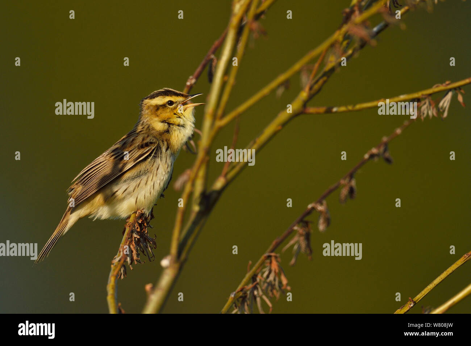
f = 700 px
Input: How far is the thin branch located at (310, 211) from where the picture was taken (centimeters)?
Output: 37.0 cm
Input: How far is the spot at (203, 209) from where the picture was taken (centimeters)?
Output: 33.6 cm
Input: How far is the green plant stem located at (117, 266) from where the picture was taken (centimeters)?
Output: 39.4 cm
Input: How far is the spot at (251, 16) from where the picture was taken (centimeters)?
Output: 34.9 cm
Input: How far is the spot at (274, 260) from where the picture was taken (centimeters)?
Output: 38.1 cm
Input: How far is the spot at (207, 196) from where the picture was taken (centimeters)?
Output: 33.8 cm
